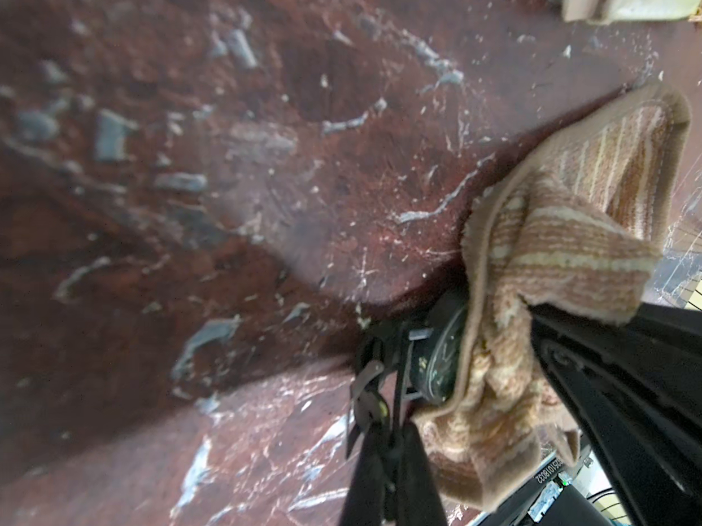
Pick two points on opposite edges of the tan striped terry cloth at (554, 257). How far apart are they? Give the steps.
Real size ≈ 14.8 cm
Edge pixels: (455, 499), (621, 97)
Apparent size = √((621 − 455)² + (499 − 97)²) = 435 px
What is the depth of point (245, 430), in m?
0.10
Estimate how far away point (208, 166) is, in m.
0.07
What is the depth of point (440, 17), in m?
0.08
